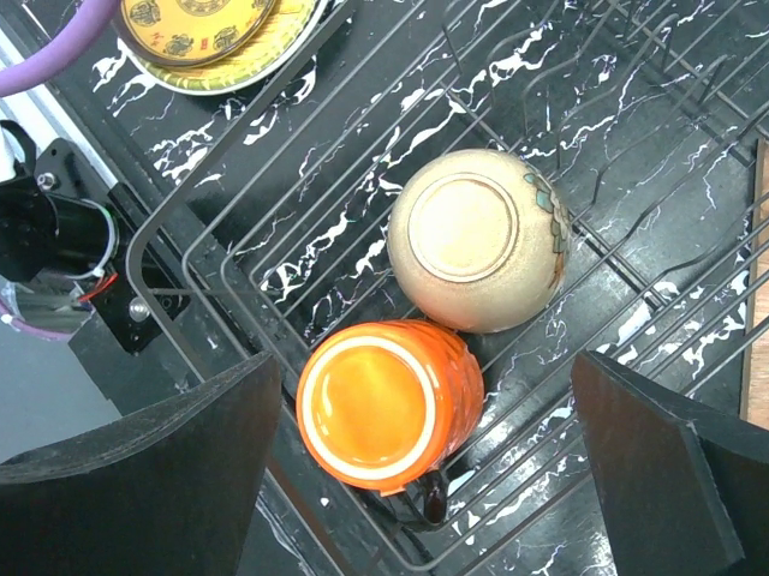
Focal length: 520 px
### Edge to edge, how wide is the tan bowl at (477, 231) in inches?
3.9 inches

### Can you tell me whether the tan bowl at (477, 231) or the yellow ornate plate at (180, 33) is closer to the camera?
the tan bowl

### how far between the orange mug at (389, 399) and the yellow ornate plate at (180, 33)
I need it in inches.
13.4 inches

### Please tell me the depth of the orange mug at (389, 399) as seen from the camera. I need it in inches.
10.1 inches

